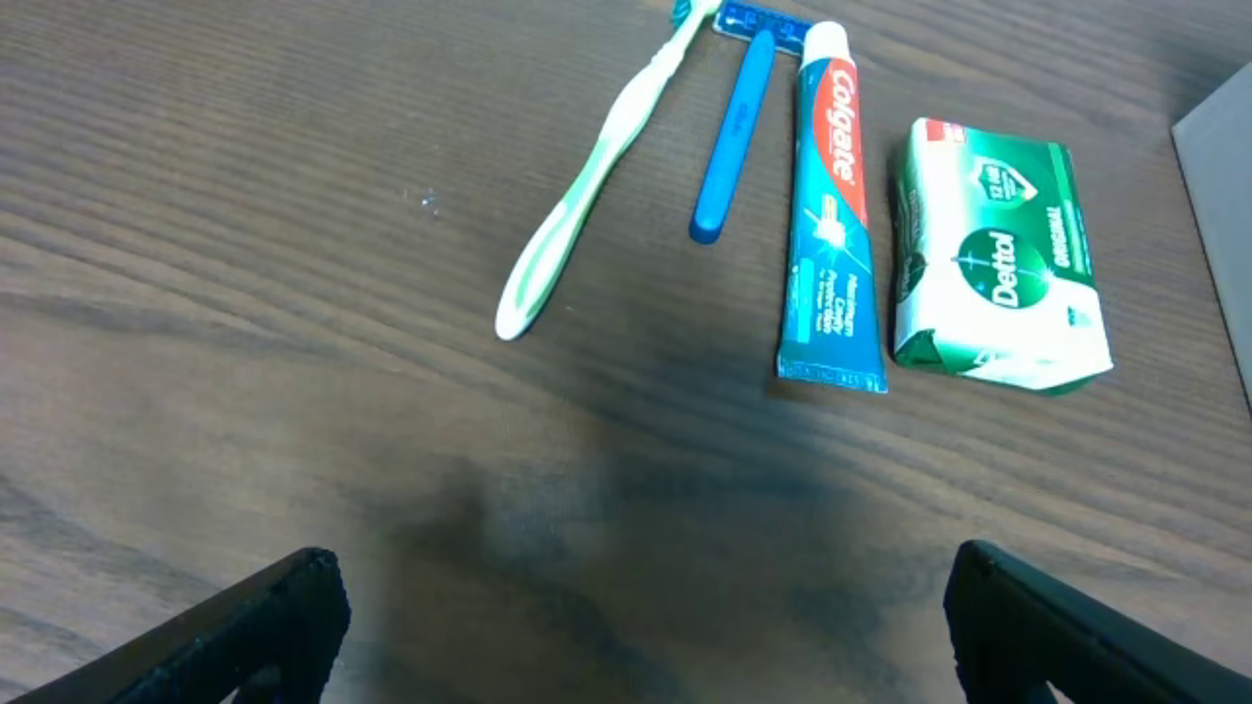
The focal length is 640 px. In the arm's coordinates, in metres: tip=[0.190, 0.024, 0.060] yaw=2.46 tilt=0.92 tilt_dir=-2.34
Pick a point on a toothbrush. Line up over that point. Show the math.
Toothbrush: pixel (585, 176)
Going straight down, the gripper lands at: (592, 615)
Offset right in the picture ~ -0.008 m
Offset up in the picture ~ 0.132 m
Picture right, in the arm's axes = (cos(yaw), sin(yaw)) = (cos(2.46), sin(2.46)) = (-0.777, 0.630)
Picture up, in the arm's axes = (-sin(yaw), cos(yaw)) = (-0.630, -0.777)
Move = offset right * picture right + offset up * picture up = -0.008 * (-0.777, 0.630) + 0.132 * (-0.630, -0.777) = (-0.077, -0.108) m
New position = tip + move = (0.190, 0.024) + (-0.077, -0.108) = (0.113, -0.084) m
Length of the move = sqrt((-0.077)**2 + (-0.108)**2) = 0.133 m
Already lined up (within 0.02 m)? 0.133 >= 0.02, so no
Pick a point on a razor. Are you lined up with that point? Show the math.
Razor: pixel (736, 118)
Going straight down, the gripper lands at: (592, 615)
Offset right in the picture ~ 0.044 m
Offset up in the picture ~ 0.166 m
Picture right, in the arm's axes = (cos(yaw), sin(yaw)) = (cos(2.46), sin(2.46)) = (-0.777, 0.630)
Picture up, in the arm's axes = (-sin(yaw), cos(yaw)) = (-0.630, -0.777)
Move = offset right * picture right + offset up * picture up = 0.044 * (-0.777, 0.630) + 0.166 * (-0.630, -0.777) = (-0.139, -0.101) m
New position = tip + move = (0.190, 0.024) + (-0.139, -0.101) = (0.051, -0.077) m
Length of the move = sqrt((-0.139)**2 + (-0.101)**2) = 0.172 m
Lined up (within 0.02 m)? 0.172 >= 0.02, so no
